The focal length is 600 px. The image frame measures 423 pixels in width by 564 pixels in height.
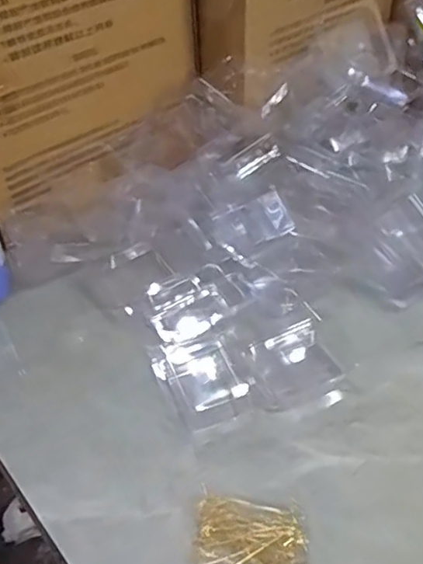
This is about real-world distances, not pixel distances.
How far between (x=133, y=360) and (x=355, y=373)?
190 mm

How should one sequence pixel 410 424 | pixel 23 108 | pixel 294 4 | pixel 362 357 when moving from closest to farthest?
pixel 410 424, pixel 362 357, pixel 23 108, pixel 294 4

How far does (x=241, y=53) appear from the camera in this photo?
25.18 inches

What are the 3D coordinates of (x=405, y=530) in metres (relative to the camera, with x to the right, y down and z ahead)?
(0.132, 0.169, 0.403)

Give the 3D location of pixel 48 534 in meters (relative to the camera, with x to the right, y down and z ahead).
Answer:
(-0.112, 0.174, 0.409)

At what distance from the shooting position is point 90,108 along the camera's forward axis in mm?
627

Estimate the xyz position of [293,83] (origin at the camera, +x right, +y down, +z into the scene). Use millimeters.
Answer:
(94, -228, 688)

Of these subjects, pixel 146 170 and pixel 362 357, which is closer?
pixel 362 357

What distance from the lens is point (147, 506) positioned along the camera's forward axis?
41.9cm

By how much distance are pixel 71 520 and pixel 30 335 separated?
191 mm

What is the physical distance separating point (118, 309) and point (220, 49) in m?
0.310

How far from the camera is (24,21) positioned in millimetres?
530

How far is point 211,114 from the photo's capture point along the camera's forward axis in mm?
672

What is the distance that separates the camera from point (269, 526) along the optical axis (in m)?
0.394

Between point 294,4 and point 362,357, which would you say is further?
point 294,4

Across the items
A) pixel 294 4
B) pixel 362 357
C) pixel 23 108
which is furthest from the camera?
pixel 294 4

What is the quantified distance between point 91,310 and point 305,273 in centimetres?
20.8

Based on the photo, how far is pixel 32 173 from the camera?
0.613 meters

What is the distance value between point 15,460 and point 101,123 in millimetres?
362

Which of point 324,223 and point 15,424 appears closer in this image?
point 15,424

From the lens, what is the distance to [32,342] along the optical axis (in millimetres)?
543

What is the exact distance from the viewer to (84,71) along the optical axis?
1.974 ft

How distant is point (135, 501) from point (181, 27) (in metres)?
0.481
